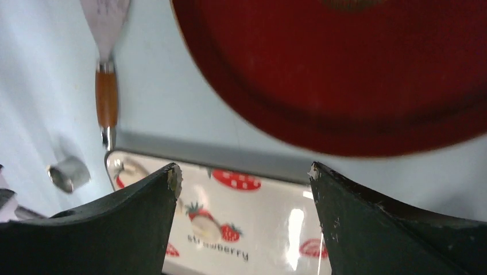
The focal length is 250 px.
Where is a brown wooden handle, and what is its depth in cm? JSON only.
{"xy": [105, 81], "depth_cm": 30.5}
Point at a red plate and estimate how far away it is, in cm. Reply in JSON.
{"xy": [357, 82], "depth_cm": 20.7}
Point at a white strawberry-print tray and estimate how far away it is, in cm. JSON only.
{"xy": [246, 231], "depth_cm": 34.4}
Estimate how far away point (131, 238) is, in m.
0.09
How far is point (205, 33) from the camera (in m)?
0.23
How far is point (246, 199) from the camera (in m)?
0.32
